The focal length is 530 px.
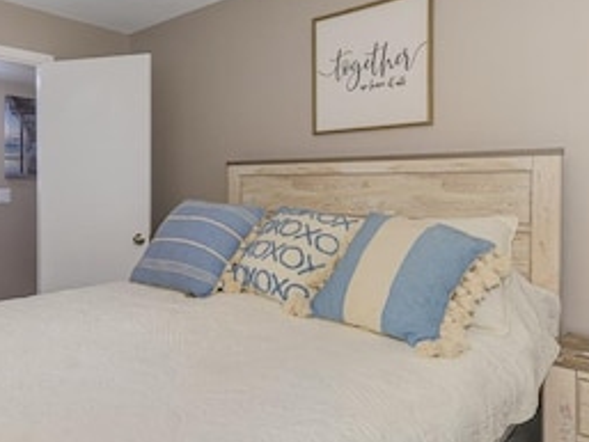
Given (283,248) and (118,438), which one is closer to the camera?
(118,438)

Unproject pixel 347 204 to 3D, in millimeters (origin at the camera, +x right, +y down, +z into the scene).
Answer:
(205, -82, 2495)

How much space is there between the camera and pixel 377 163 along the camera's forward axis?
2.41m

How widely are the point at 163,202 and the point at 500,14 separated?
2.23 meters

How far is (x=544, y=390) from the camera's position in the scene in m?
1.85

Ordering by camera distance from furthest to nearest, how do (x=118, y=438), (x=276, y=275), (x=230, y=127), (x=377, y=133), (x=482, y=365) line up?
1. (x=230, y=127)
2. (x=377, y=133)
3. (x=276, y=275)
4. (x=482, y=365)
5. (x=118, y=438)

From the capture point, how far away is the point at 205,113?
3.19 metres

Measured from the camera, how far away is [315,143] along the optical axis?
8.96ft

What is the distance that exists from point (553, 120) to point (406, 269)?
2.95 feet

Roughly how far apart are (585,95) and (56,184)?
2791 mm

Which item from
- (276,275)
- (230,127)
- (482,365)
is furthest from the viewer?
(230,127)

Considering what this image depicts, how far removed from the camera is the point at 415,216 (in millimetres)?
2325

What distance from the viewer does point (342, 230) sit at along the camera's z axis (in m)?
2.04

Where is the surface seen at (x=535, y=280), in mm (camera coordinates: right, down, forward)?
(830, 205, 2112)

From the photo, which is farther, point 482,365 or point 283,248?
point 283,248

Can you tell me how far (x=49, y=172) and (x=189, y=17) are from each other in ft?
4.41

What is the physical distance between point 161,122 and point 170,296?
5.76 feet

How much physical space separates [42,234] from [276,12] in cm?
198

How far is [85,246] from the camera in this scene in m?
3.16

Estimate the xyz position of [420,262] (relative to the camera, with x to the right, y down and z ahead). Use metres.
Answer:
(0.36, 0.12, 1.72)

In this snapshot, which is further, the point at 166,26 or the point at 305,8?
the point at 166,26

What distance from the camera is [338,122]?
8.61 feet

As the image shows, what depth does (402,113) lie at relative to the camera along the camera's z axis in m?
2.45
